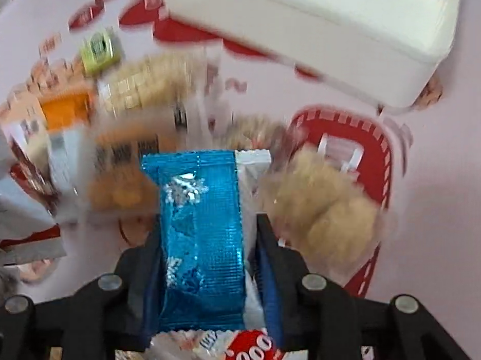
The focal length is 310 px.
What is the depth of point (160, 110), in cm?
24.2
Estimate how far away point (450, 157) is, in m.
0.21
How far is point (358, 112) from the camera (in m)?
0.25
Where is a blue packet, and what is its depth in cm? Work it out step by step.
Location: (202, 240)
Endpoints: (160, 241), (243, 239)
Apparent size = √((243 - 160)² + (241 - 239)²) = 83 px
Physical size ≈ 2.5 cm
Depth = focal length × physical size / apparent size = 310 × 2.5 / 83 = 9.3 cm
